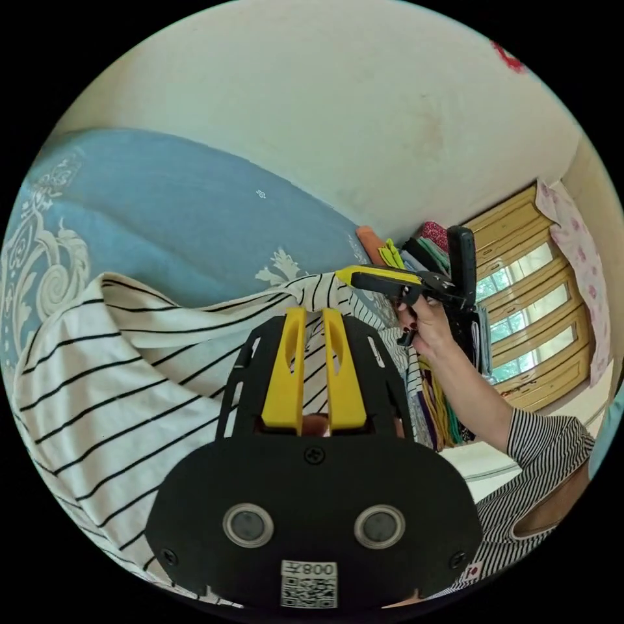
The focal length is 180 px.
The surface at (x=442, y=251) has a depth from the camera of 98.4 centimeters.
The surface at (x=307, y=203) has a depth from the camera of 49.5 centimeters.
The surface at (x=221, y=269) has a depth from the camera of 20.7 centimeters.
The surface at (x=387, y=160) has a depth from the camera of 49.8 centimeters.
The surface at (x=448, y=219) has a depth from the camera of 112.8 centimeters.
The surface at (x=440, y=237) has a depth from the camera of 98.0 centimeters.
